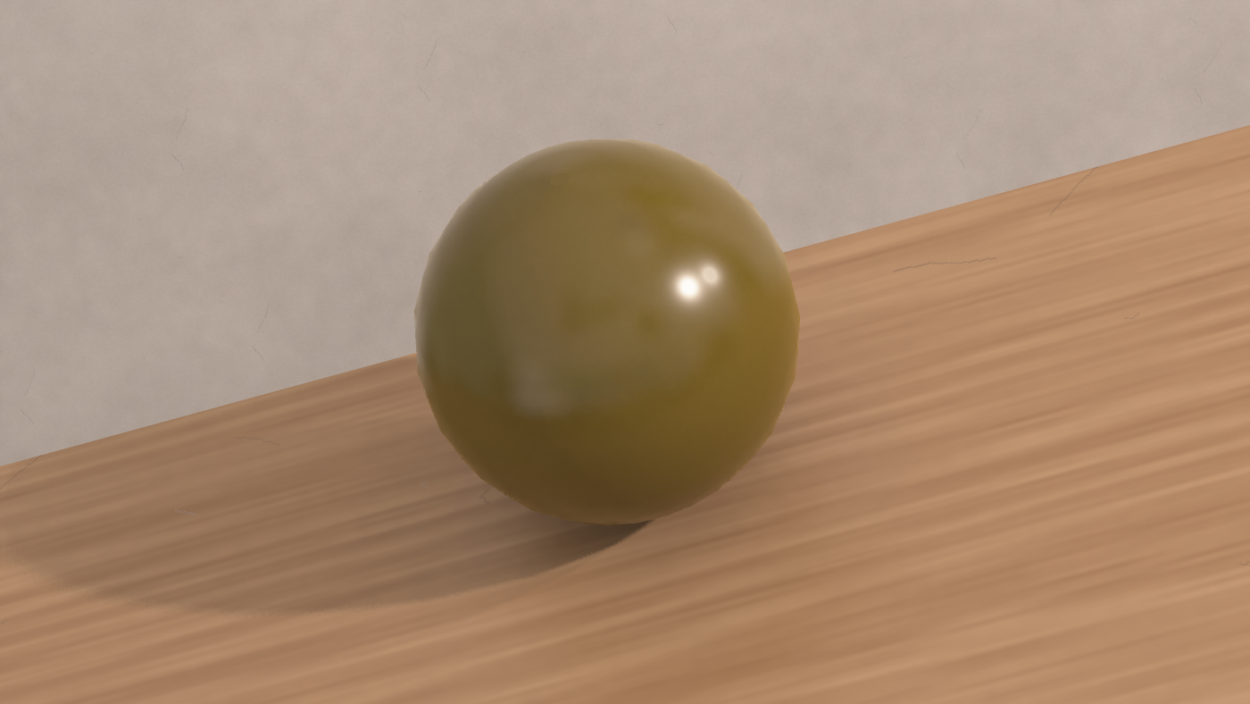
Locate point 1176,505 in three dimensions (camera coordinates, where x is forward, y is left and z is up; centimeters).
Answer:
(38.0, -7.8, -2.2)

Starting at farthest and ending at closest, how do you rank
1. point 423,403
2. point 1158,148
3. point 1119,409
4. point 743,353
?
1. point 1158,148
2. point 423,403
3. point 1119,409
4. point 743,353

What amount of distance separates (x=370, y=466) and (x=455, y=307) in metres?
0.060

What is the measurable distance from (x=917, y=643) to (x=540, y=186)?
83mm

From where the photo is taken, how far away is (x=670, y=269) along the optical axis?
368 mm

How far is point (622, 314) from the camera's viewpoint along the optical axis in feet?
1.199

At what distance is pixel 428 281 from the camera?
38.4cm

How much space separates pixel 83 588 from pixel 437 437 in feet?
0.199

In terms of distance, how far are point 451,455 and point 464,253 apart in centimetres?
5.7

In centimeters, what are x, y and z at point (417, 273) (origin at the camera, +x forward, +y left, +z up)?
(75.8, 5.9, 2.2)

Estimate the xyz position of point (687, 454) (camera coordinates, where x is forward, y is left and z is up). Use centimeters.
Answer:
(37.4, -0.9, -1.4)

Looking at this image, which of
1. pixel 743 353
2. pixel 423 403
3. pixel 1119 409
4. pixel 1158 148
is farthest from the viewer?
pixel 1158 148

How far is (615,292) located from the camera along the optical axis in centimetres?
36.5

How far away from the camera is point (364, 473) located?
0.426 m

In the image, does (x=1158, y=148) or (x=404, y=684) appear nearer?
(x=404, y=684)

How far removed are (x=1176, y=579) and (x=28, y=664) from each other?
174 millimetres

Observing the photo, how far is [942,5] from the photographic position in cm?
72.7

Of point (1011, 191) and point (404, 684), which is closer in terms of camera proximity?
point (404, 684)

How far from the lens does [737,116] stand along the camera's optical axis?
2.428 feet

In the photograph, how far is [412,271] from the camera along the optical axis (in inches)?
29.81

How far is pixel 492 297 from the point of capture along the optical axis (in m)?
0.370

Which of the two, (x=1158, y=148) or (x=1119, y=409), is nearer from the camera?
(x=1119, y=409)

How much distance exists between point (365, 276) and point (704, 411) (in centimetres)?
39.5
